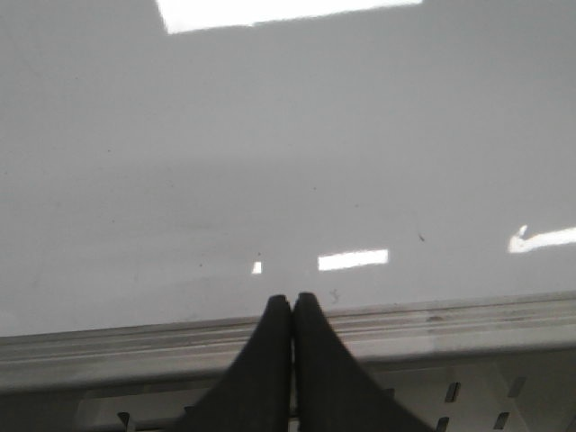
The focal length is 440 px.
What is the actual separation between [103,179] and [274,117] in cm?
6.9

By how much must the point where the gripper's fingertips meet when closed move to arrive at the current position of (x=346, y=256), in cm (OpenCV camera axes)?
(2.0, -1.3, 4.9)

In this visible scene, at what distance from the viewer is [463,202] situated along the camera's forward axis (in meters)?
0.166

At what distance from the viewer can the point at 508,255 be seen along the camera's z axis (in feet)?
0.541

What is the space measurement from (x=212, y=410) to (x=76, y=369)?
0.385 feet

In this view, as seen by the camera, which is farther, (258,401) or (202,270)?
(202,270)

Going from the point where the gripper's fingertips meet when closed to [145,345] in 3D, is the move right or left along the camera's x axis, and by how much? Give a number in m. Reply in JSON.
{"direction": "left", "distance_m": 0.054}

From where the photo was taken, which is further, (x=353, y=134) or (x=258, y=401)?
(x=353, y=134)

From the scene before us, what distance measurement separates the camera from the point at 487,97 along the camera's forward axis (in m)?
0.168

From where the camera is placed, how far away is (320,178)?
16.7 centimetres

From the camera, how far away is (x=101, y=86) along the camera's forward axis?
16.8cm

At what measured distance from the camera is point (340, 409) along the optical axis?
0.065m

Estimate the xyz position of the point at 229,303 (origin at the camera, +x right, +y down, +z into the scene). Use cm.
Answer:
(-2.3, 3.6, 16.4)

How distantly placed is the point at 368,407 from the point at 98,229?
0.132m

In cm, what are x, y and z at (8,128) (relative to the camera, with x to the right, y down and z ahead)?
(-10.7, -3.0, 16.7)

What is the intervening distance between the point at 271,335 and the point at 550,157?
5.26 inches

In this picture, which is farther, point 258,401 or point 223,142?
point 223,142

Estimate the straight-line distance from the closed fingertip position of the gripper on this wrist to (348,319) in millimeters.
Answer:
51

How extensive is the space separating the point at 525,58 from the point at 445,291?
9.3cm

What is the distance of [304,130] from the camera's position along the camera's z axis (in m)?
0.167

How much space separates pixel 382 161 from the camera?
0.548 ft

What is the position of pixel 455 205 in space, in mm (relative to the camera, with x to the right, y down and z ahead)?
(62, 0, 166)

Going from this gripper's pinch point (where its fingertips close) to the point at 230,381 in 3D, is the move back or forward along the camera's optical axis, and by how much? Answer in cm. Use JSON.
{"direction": "back", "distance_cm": 4.3}

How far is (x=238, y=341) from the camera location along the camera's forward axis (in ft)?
0.530

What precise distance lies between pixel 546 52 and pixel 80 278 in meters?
0.194
